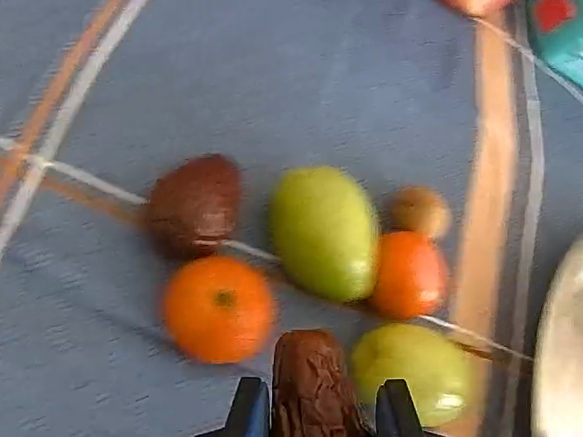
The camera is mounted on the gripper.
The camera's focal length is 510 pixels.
If the green fruit at (323, 218) is going to bump into the small brown fruit at (190, 211) by moving sideways, it has to move which way in the picture, left or right? Answer: left
If the small brown fruit at (190, 211) and the green fruit at (323, 218) were both pushed leftward across the camera's view, which of the green fruit at (323, 218) or the small brown fruit at (190, 211) would be in the lead? Answer: the small brown fruit
